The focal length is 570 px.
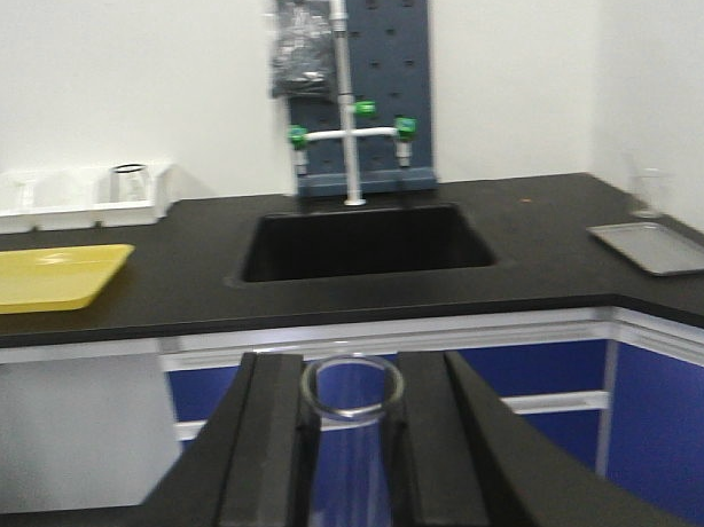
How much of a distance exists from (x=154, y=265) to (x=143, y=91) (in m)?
0.573

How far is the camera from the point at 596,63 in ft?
4.882

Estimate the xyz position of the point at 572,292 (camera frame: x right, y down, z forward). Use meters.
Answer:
(0.365, 0.048, 0.947)

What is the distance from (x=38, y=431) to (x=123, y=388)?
0.808ft

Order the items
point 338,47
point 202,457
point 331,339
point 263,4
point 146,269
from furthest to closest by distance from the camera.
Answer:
point 263,4 → point 338,47 → point 146,269 → point 331,339 → point 202,457

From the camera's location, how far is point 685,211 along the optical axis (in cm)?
119.9

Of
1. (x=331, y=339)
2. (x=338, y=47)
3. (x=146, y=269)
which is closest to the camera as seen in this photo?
(x=331, y=339)

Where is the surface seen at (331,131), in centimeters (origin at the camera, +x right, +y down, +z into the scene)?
(-4.9, -32.7, 138.7)

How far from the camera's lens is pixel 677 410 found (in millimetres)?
957

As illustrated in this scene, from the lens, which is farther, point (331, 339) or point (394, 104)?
point (394, 104)

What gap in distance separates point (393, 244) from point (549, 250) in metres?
0.426

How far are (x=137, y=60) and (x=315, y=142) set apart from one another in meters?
0.500

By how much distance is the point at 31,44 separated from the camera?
1.408 meters

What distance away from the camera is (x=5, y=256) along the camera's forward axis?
45.95 inches

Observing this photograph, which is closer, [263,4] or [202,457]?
[202,457]

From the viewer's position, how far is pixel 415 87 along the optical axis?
57.57 inches

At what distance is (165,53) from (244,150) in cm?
31.2

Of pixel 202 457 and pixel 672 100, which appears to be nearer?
pixel 202 457

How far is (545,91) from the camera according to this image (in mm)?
1523

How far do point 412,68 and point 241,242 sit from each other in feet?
2.093

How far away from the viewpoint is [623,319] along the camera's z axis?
3.172 feet

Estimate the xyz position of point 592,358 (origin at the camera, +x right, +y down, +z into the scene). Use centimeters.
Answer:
(42.2, 16.6, 101.4)

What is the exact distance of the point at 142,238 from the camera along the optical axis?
1298mm
